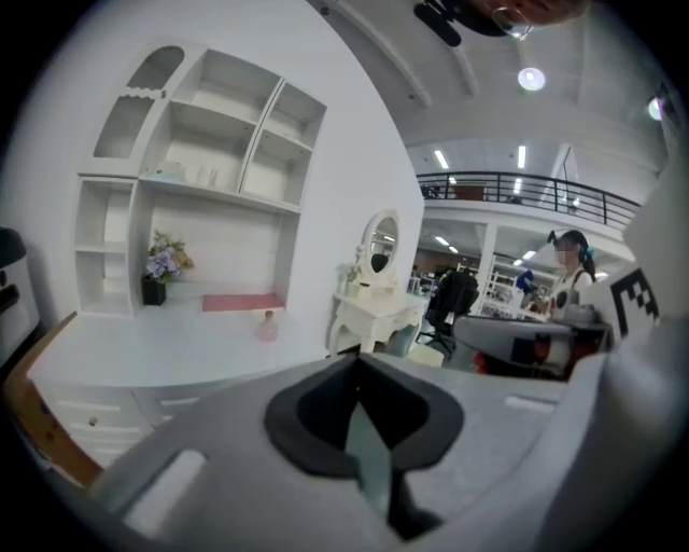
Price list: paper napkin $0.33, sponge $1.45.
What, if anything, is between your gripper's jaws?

Something flat and pale teal-grey; I can't tell what.

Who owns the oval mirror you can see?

I can't tell from the photo.

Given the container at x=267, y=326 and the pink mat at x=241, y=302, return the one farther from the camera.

The pink mat.

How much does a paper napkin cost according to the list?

A paper napkin costs $0.33.

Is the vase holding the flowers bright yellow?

No, the vase is black.

